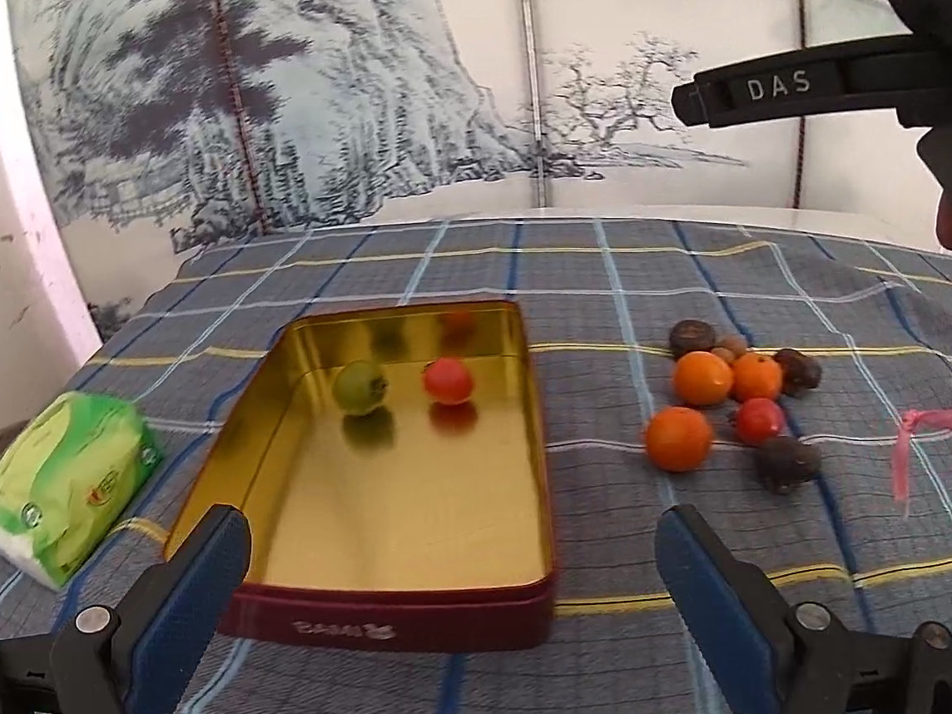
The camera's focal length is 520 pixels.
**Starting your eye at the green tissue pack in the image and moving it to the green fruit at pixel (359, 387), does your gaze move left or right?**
Right

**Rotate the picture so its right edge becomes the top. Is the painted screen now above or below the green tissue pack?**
Above

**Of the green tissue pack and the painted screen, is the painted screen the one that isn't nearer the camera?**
Yes

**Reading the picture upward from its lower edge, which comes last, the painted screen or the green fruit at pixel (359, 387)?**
The painted screen

